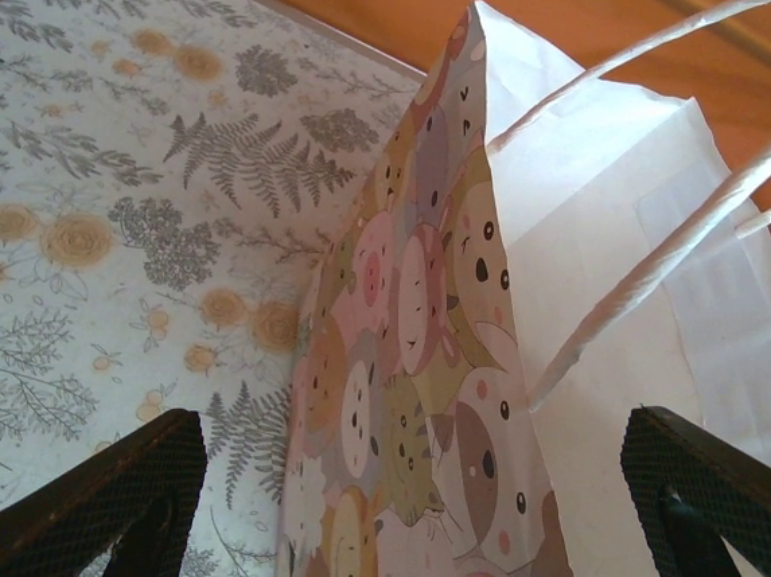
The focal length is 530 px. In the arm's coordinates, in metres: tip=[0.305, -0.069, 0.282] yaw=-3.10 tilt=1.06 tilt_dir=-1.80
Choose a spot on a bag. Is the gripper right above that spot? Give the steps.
Bag: at (475, 253)
Spot straight below the gripper: (221, 523)
Offset right in the picture ≈ 0.028 m
Offset up in the picture ≈ 0.056 m
Picture right, in the arm's axes = (cos(yaw), sin(yaw)) = (cos(-3.10), sin(-3.10)) = (-0.999, -0.042)
Picture up, in the arm's axes = (-sin(yaw), cos(yaw)) = (0.042, -0.999)
Move = offset right × picture right + offset up × picture up = 0.028 × (-0.999, -0.042) + 0.056 × (0.042, -0.999) = (-0.026, -0.057) m
Target = tip + move = (0.305, -0.069) + (-0.026, -0.057) = (0.279, -0.126) m
Distance to move = √((-0.026)² + (-0.057)²) = 0.063 m
Lined up (within 0.02 m)? 0.063 ≥ 0.02, so no
